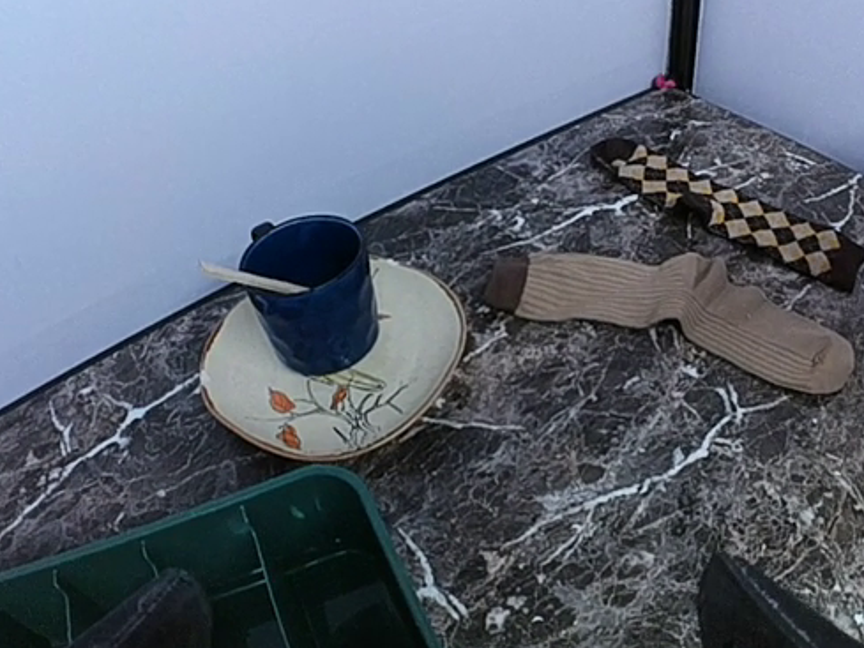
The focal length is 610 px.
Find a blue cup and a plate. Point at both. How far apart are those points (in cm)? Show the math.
Blue cup: pixel (320, 327), depth: about 39.8 cm
Plate: pixel (336, 415), depth: about 41.0 cm
Gap across the image: about 6.3 cm
Depth gap = 41.0 - 39.8 = 1.2 cm
Straight-line distance = sqrt(gap across the image^2 + depth gap^2) = sqrt(6.3^2 + 1.2^2) = 6.4 cm
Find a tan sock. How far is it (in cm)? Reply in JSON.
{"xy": [732, 322], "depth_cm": 44.1}
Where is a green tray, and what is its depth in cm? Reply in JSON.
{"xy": [292, 557], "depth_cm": 32.5}
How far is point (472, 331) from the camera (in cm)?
47.1
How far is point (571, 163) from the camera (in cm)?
63.9
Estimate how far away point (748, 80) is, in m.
0.739
